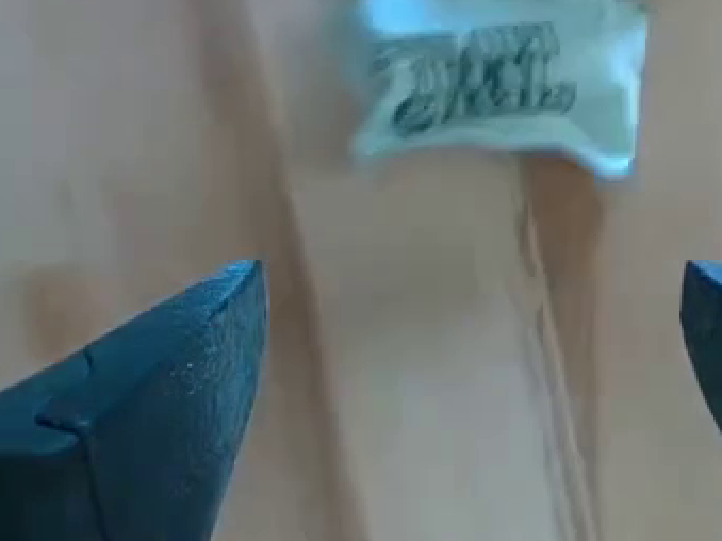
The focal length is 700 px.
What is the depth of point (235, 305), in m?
0.091
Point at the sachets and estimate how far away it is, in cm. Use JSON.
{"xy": [503, 84], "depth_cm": 12.2}
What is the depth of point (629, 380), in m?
0.132
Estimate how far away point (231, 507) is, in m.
0.137
